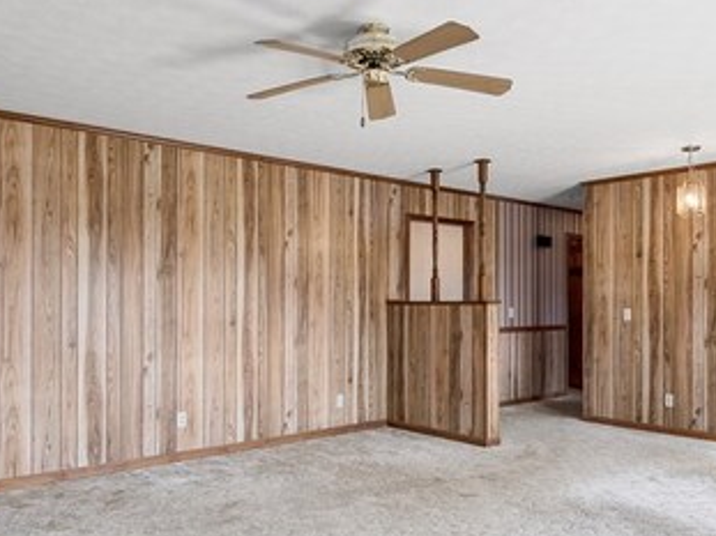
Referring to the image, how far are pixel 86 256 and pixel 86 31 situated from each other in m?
1.99

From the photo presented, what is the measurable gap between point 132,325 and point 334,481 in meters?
1.86

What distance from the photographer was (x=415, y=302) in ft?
21.3

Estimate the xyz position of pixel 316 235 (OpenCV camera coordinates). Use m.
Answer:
(-0.37, -0.28, 6.11)

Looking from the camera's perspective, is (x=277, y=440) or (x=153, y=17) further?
(x=277, y=440)

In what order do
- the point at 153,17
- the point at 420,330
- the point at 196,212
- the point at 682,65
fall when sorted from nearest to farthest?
the point at 153,17 → the point at 682,65 → the point at 196,212 → the point at 420,330

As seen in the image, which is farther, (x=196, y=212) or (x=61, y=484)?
(x=196, y=212)

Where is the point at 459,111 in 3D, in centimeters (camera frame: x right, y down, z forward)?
(65, -98, 436)

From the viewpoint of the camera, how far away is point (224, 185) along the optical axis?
18.1ft

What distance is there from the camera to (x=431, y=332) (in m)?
6.25

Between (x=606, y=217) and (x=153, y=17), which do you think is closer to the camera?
(x=153, y=17)

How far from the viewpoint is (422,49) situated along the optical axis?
2.65 metres

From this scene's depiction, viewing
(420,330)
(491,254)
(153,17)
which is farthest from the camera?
(491,254)

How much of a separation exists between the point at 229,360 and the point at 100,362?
40.8 inches

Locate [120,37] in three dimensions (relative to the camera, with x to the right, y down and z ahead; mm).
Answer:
(-1088, -1052, 3213)

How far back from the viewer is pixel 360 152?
561 centimetres

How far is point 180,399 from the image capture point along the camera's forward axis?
5.17 metres

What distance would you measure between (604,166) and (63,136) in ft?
14.5

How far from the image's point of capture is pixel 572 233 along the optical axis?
29.3 feet

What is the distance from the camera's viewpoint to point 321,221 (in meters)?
6.16

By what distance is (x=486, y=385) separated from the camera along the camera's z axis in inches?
222

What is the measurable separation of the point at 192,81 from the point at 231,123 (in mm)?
868

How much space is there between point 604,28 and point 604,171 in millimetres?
3414
